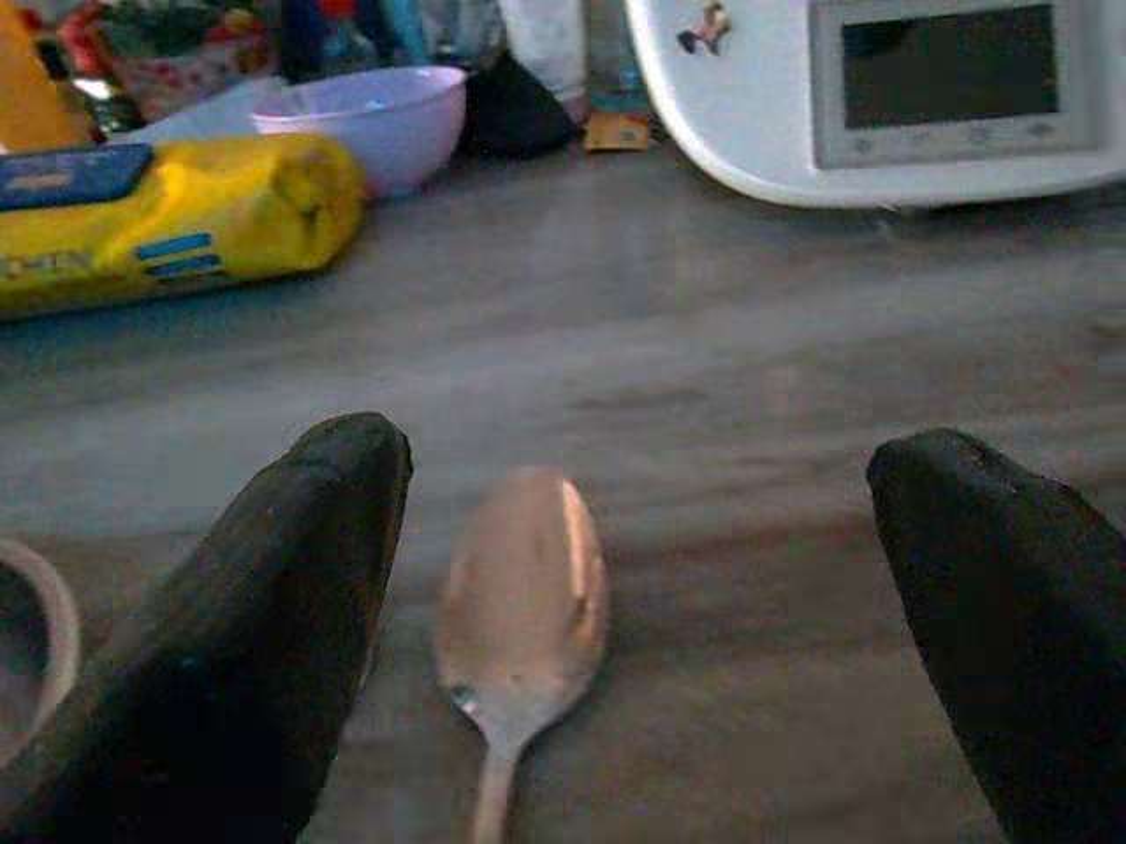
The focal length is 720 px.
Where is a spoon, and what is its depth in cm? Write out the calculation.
Pixel: (525, 598)
Opposite edges: (437, 645), (597, 667)
Apparent span = sqrt((597 - 437)**2 + (667 - 645)**2) = 162 px
Real span ~ 3.7 cm
Distance from the camera = focal length * real span / apparent span = 720 * 3.7 / 162 = 16.4 cm
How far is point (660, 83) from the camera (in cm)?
33.9
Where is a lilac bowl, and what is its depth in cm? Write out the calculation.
Pixel: (405, 136)
Opposite edges: (259, 131), (460, 131)
Apparent span = 460 - 259 = 201 px
Real span ~ 11.8 cm
Distance from the camera = focal length * real span / apparent span = 720 * 11.8 / 201 = 42.3 cm
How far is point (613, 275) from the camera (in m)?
0.329
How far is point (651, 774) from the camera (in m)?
0.140
